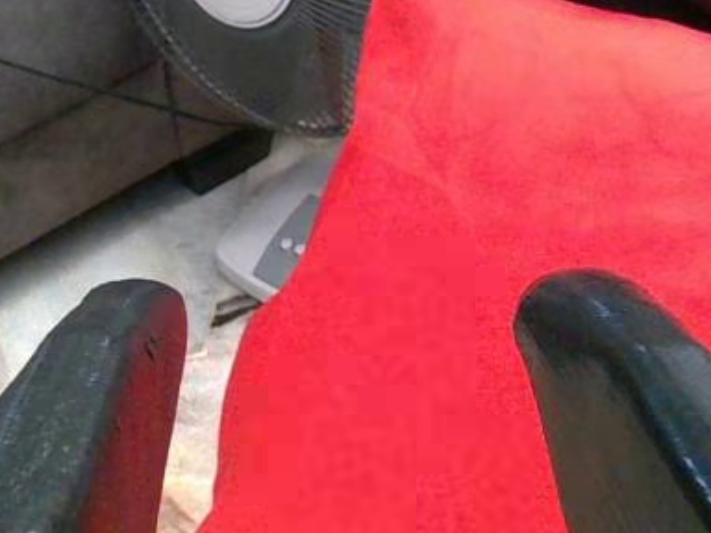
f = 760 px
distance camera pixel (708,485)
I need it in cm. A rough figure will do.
6
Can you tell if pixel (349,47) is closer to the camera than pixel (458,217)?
no
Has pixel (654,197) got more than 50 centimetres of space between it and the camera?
no
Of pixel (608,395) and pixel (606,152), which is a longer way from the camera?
pixel (606,152)
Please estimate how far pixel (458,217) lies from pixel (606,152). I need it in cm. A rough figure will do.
6
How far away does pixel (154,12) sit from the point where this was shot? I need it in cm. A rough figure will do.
58
